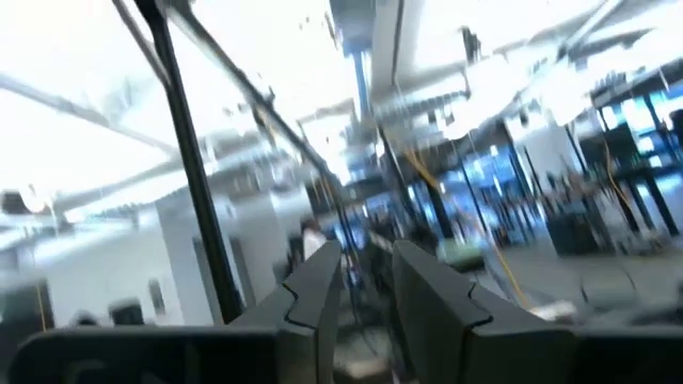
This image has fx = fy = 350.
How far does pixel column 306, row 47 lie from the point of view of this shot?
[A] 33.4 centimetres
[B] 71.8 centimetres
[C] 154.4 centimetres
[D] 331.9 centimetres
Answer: D
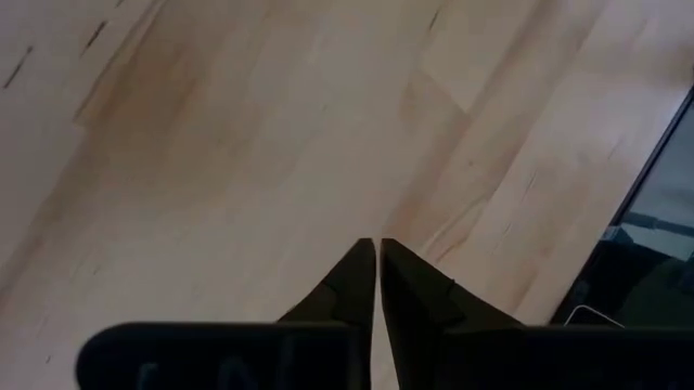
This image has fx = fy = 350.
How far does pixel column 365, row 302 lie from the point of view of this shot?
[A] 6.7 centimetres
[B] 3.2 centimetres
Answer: A
